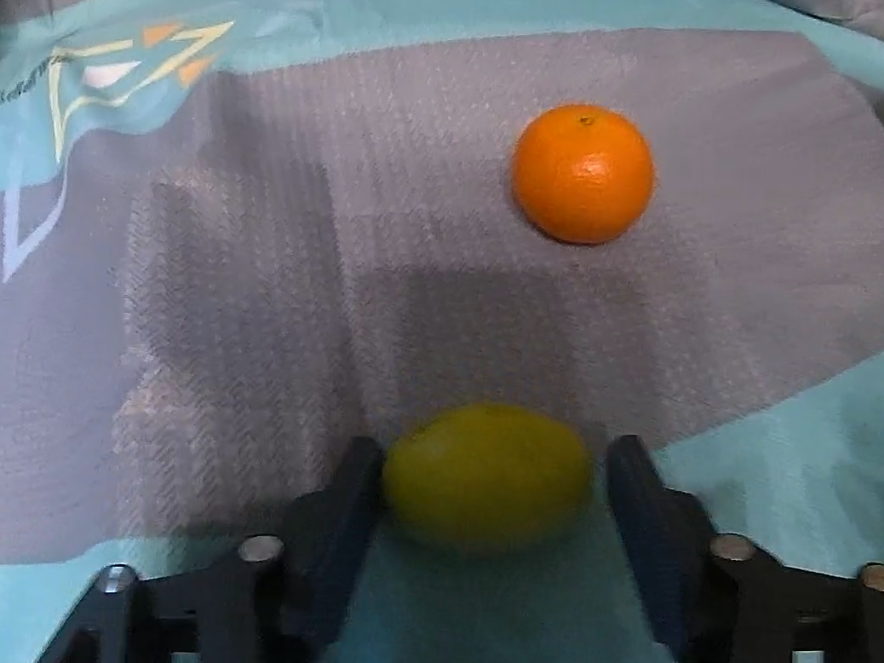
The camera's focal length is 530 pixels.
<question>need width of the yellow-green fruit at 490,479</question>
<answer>44 millimetres.</answer>
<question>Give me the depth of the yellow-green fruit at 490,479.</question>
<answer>98 millimetres.</answer>
